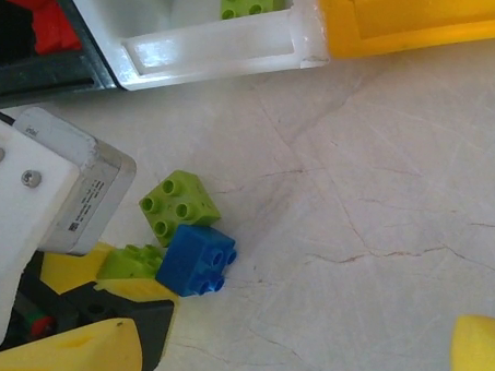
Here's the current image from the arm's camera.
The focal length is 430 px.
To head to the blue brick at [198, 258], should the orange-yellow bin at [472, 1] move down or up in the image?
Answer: down
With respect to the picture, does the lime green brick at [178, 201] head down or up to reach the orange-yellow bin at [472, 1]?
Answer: up
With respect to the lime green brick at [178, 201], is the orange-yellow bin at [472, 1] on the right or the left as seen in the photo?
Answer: right
